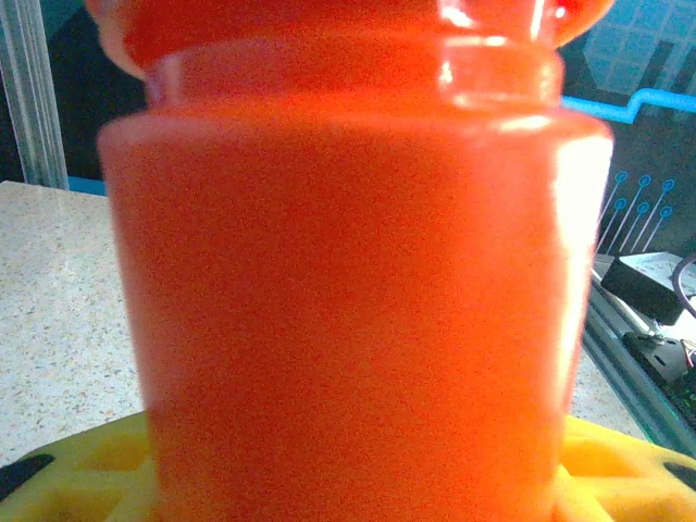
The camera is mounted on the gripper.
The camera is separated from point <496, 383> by 51 millimetres.
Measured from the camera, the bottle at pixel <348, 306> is 47 millimetres away.
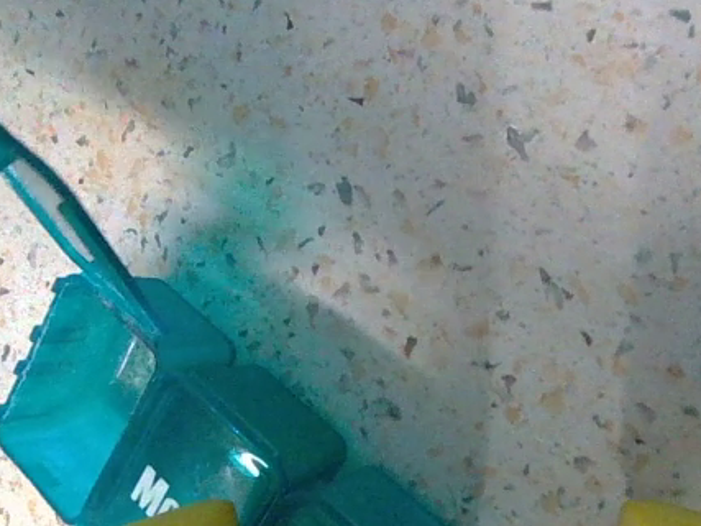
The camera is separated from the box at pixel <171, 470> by 104 millimetres.
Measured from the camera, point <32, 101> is 156 millimetres away.
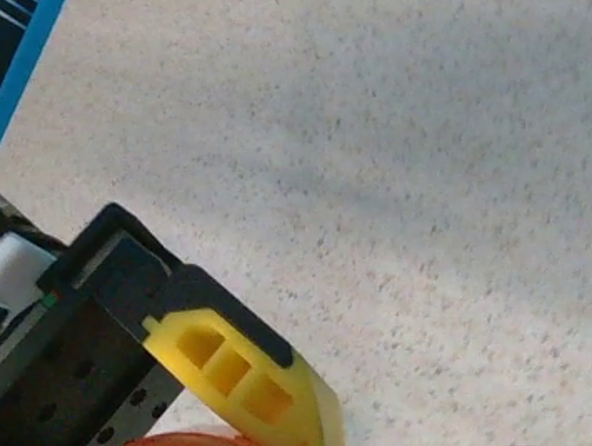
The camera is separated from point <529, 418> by 329 millimetres.
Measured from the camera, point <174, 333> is 166 millimetres away.
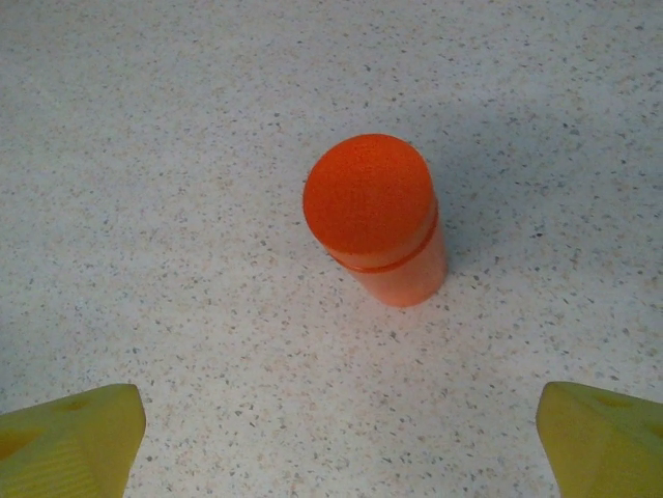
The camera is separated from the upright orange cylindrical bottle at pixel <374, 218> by 149 millimetres.
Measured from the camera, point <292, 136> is 308 millimetres away.
